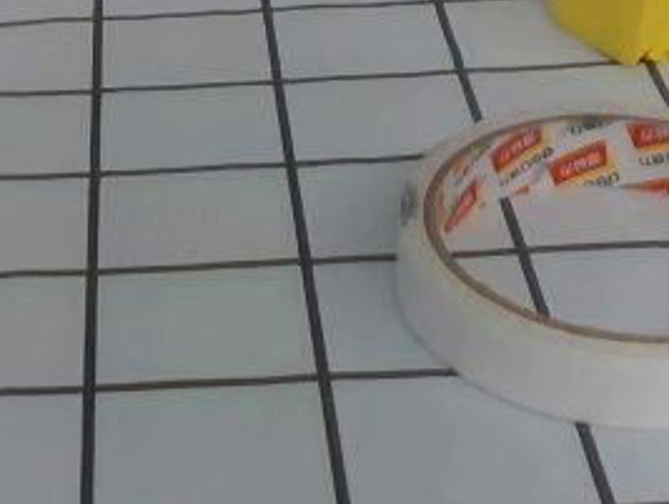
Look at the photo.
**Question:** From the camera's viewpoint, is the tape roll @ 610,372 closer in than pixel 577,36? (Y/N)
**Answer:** Y.

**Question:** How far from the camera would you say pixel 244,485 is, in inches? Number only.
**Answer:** 11.8

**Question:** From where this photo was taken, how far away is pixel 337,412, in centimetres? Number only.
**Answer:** 31.8

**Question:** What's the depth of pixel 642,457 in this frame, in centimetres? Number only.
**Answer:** 30.9

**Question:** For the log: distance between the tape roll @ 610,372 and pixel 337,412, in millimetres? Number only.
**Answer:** 55

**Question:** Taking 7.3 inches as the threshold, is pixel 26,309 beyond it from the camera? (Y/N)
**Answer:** Y.

